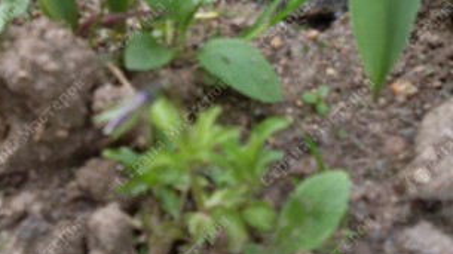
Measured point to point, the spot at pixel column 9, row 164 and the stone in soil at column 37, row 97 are 2.9 cm apart.
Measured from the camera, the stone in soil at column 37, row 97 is 42.9 cm away.
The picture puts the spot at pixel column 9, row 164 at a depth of 44.6 cm.
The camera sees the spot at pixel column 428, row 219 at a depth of 43.4 cm.
